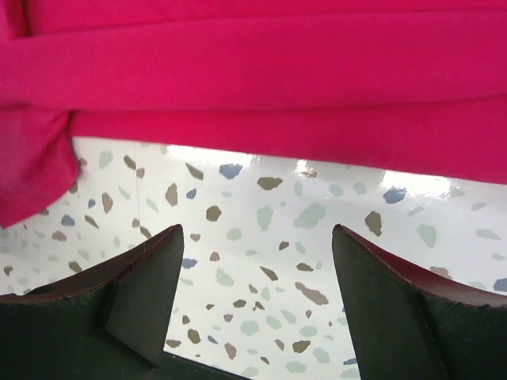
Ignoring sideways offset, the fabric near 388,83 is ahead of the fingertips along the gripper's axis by 0.090 m.
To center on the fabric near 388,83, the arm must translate right.
